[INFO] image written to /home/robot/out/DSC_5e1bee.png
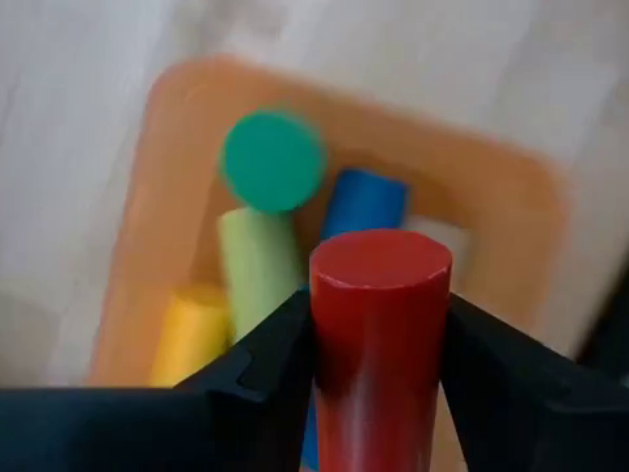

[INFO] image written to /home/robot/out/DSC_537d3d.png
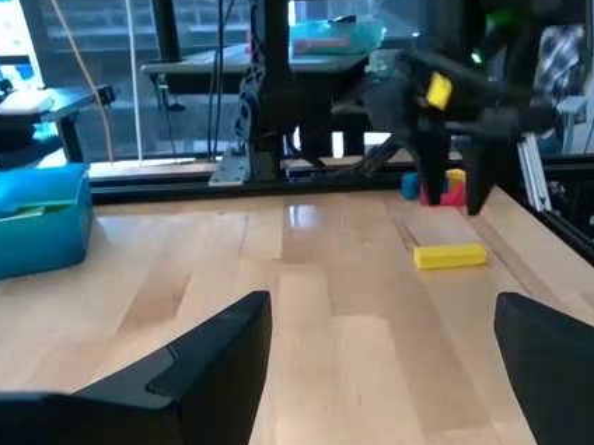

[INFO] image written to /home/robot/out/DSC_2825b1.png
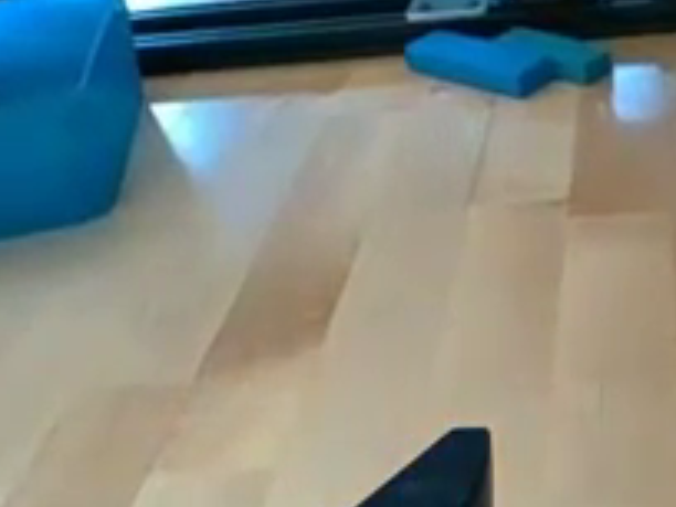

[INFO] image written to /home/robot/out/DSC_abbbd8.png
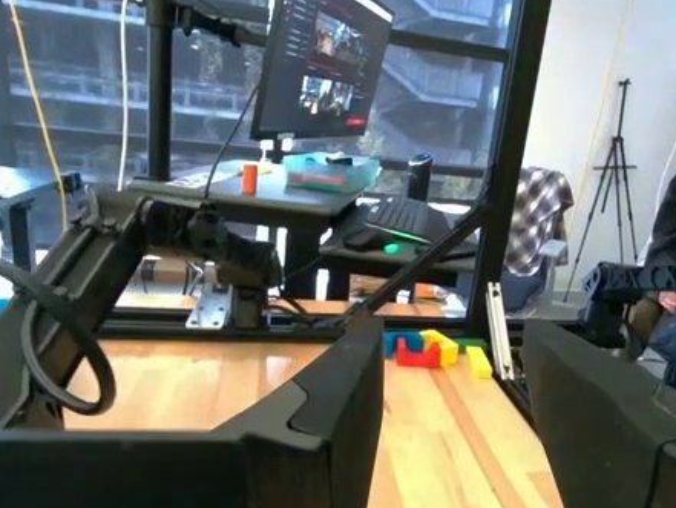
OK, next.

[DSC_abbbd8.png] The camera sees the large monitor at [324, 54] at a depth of 1.159 metres.
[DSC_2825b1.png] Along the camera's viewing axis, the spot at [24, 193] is 0.552 metres out.
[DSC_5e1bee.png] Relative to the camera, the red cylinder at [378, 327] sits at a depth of 0.076 metres.
